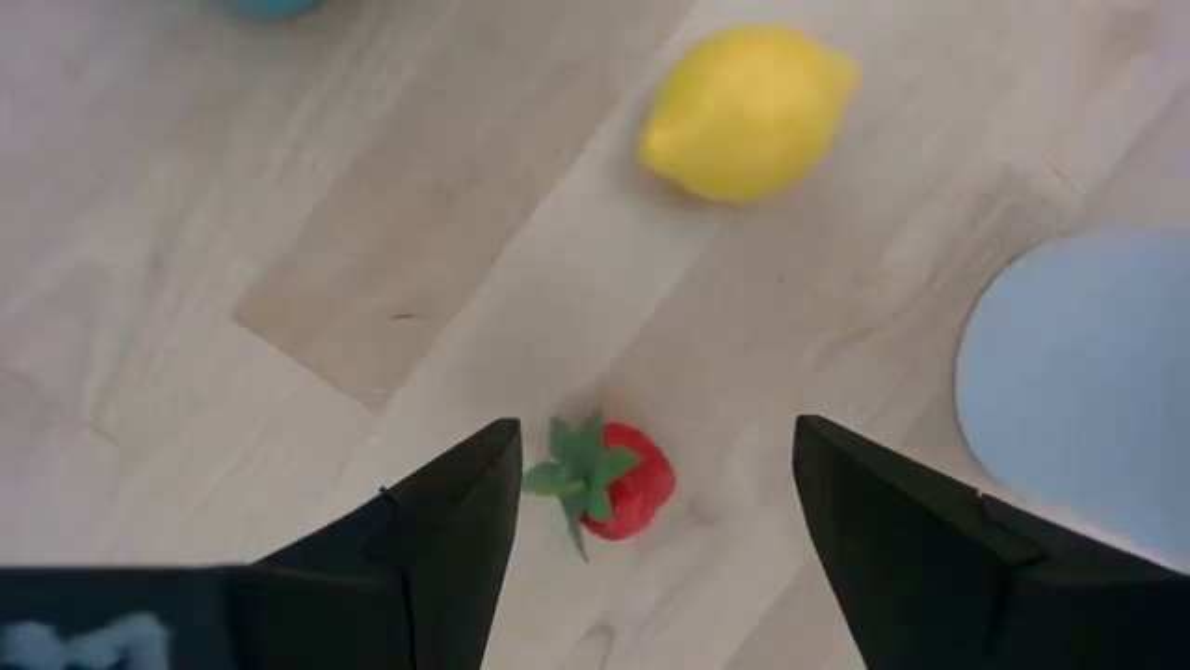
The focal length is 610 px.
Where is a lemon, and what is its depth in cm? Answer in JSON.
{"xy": [748, 112], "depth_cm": 14.4}
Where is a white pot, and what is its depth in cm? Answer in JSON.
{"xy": [1090, 389], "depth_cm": 16.3}
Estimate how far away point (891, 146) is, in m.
0.190
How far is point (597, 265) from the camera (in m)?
0.180
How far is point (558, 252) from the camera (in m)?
0.177
